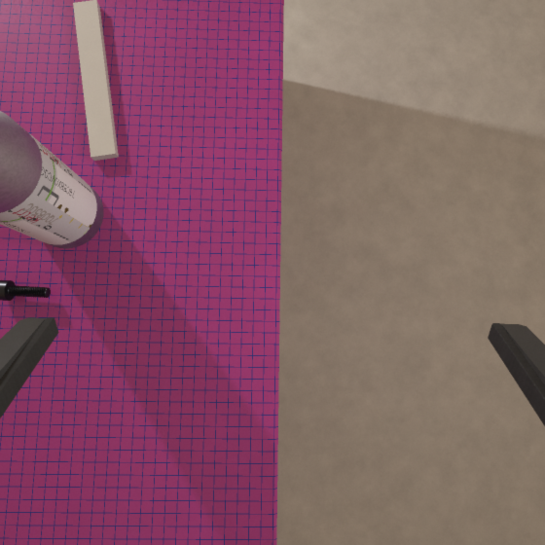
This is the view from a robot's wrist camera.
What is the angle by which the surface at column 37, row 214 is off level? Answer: 90 degrees
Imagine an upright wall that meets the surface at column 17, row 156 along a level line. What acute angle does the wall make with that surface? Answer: 23 degrees
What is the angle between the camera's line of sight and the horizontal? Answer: 82 degrees
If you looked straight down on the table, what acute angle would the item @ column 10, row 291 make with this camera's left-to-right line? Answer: 3 degrees
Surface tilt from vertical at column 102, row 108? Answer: 90 degrees
